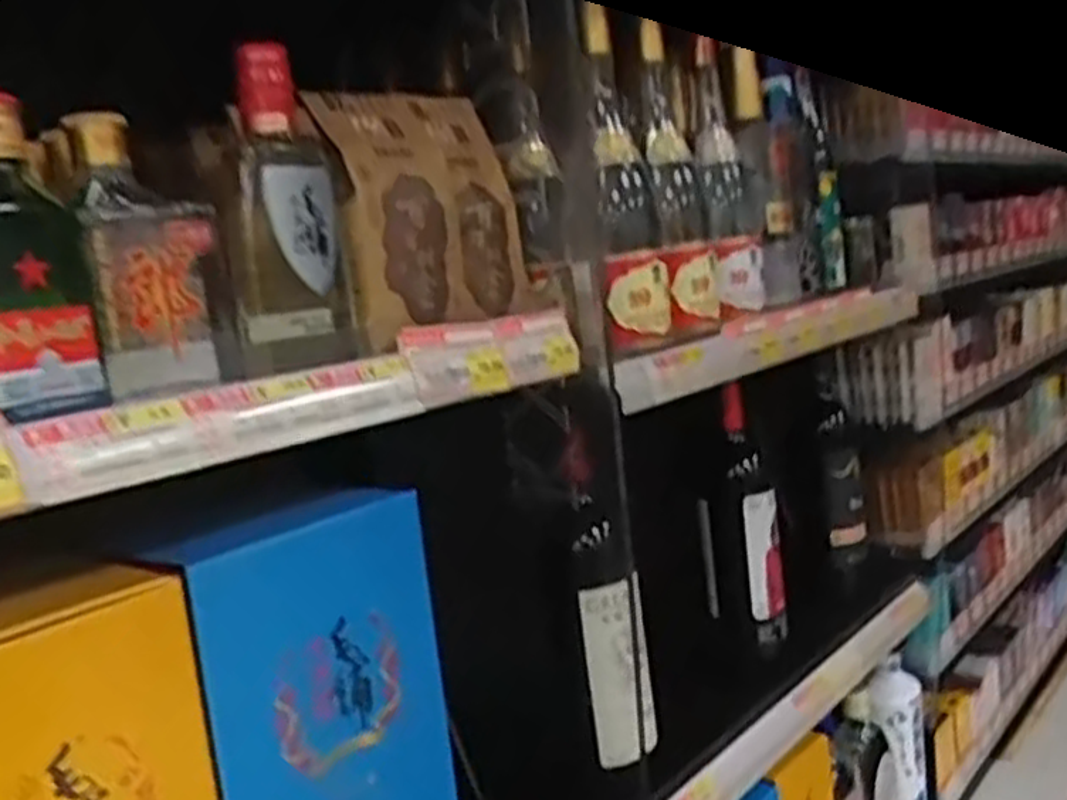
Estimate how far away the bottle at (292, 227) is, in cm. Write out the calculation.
Edge pixels: (254, 42), (305, 367)
Real size: about 15.9 cm
Size in pixels = sqrt((305 - 254)^2 + (367 - 42)^2) = 329 px
Focal length: about 970 px
Depth = focal length * real size / size in pixels = 970 * 15.9 / 329 = 46.9 cm
